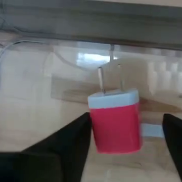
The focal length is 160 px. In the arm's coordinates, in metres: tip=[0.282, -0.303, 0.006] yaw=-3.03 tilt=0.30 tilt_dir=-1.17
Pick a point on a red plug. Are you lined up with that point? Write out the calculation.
Red plug: at (116, 120)
Going straight down, the gripper lands at: (127, 119)
Gap right in the picture ≈ -0.008 m
Gap up in the picture ≈ 0.004 m
Picture right, in the arm's axes = (cos(yaw), sin(yaw)) = (cos(-3.03), sin(-3.03)) = (-0.994, -0.111)
Picture up, in the arm's axes = (-sin(yaw), cos(yaw)) = (0.111, -0.994)
Move = gap right × picture right + gap up × picture up = -0.008 × (-0.994, -0.111) + 0.004 × (0.111, -0.994) = (0.008, -0.003) m
New position = tip + move = (0.282, -0.303) + (0.008, -0.003) = (0.290, -0.306) m
Length of the move = √(0.008² + (-0.003)²) = 0.009 m
Lined up (within 0.02 m)? 0.009 < 0.02, so yes
